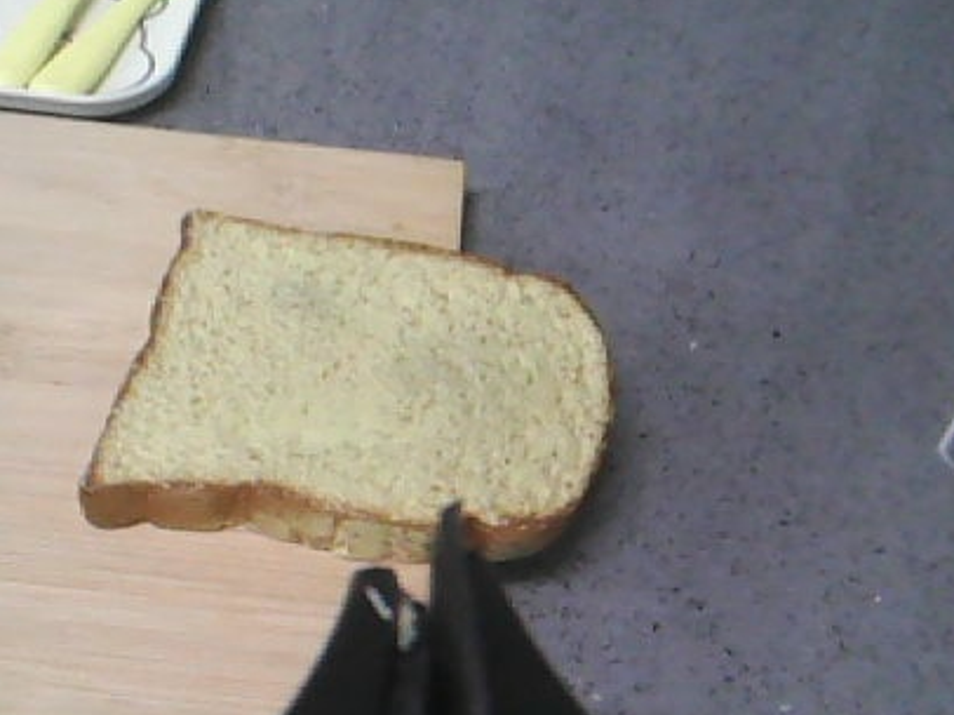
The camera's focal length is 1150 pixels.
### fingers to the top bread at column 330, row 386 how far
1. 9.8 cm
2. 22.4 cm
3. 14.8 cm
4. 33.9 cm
2. 22.4 cm

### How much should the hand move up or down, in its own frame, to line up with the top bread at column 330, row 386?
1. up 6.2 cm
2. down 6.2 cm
2. down 6.2 cm

